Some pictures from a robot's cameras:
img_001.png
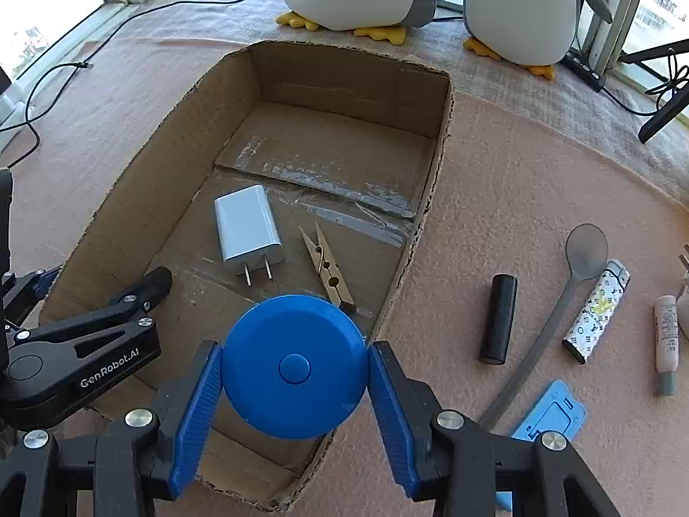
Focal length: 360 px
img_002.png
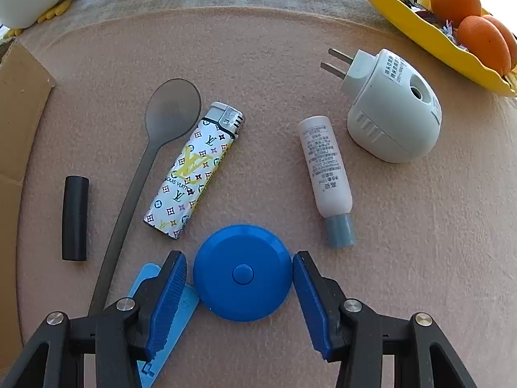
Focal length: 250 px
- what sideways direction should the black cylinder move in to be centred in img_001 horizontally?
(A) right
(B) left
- (B)
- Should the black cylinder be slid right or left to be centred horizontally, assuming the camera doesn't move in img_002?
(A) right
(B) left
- (A)
